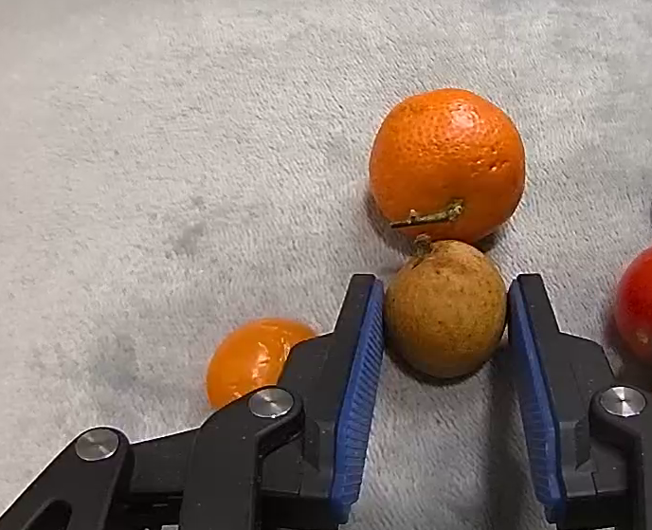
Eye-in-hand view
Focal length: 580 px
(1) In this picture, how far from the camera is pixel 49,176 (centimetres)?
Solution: Approximately 15.0 centimetres.
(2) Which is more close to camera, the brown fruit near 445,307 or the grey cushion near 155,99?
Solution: The brown fruit is closer.
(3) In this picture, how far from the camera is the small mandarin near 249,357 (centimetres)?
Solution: The small mandarin near 249,357 sits about 11.0 centimetres away.
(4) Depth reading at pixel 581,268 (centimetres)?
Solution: Depth: 13.5 centimetres.
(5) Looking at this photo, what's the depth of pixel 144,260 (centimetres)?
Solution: Somewhere near 13.8 centimetres.
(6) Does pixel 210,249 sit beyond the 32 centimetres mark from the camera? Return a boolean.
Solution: false
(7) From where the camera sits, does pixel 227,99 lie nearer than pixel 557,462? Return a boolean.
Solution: false
